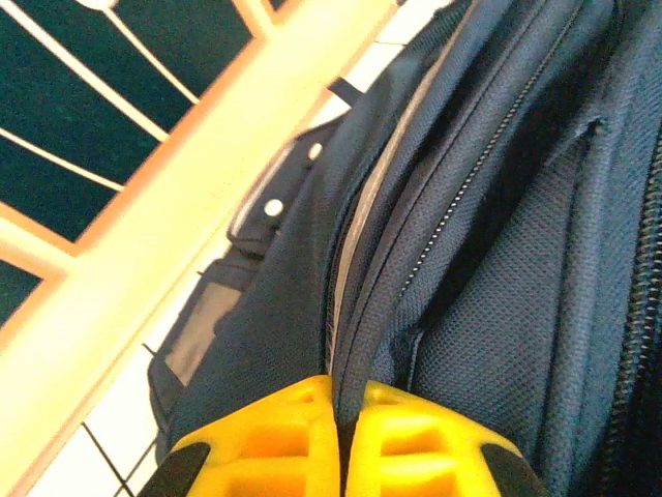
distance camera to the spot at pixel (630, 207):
8.2 cm.
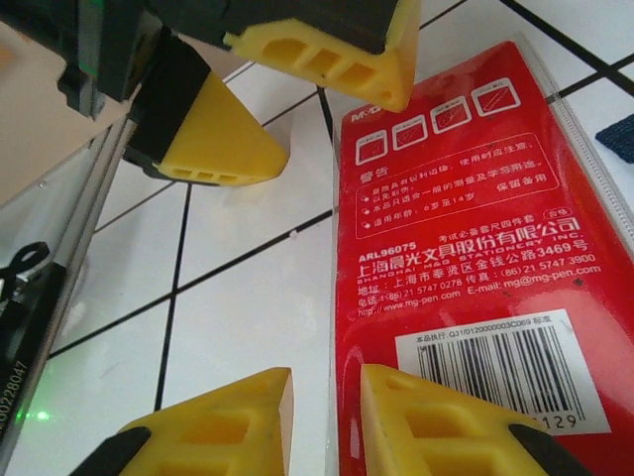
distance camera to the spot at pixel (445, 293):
11.0 cm.
